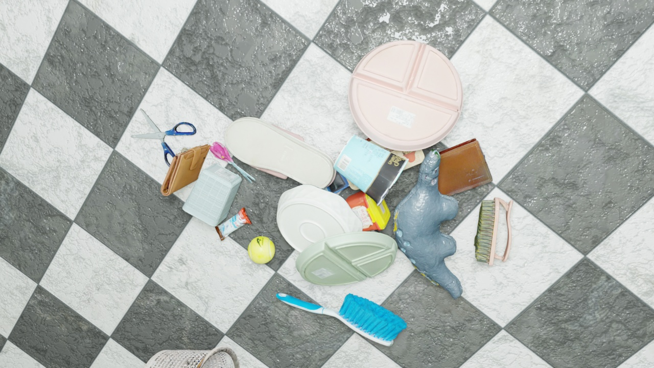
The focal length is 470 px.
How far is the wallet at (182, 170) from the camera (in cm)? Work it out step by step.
Opposite edges: (210, 145), (162, 194)
Physical size across the view ~ 15.4 cm
Apparent size = sqrt((210 - 162)**2 + (194 - 145)**2) = 69 px
Distance = focal length * physical size / apparent size = 470 * 15.4 / 69 = 104.9 cm
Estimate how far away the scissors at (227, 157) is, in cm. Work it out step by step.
Opposite edges: (212, 143), (251, 182)
Physical size across the view ~ 12.8 cm
Apparent size = sqrt((251 - 212)**2 + (182 - 143)**2) = 55 px
Distance = focal length * physical size / apparent size = 470 * 12.8 / 55 = 109.4 cm
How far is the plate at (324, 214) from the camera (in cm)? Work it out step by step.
Opposite edges: (277, 227), (347, 203)
Physical size across the view ~ 16.4 cm
Apparent size = sqrt((347 - 277)**2 + (227 - 203)**2) = 74 px
Distance = focal length * physical size / apparent size = 470 * 16.4 / 74 = 104.2 cm
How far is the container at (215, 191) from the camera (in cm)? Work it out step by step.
Opposite edges: (226, 168), (200, 219)
Physical size across the view ~ 13.4 cm
Apparent size = sqrt((226 - 200)**2 + (219 - 168)**2) = 57 px
Distance = focal length * physical size / apparent size = 470 * 13.4 / 57 = 110.5 cm
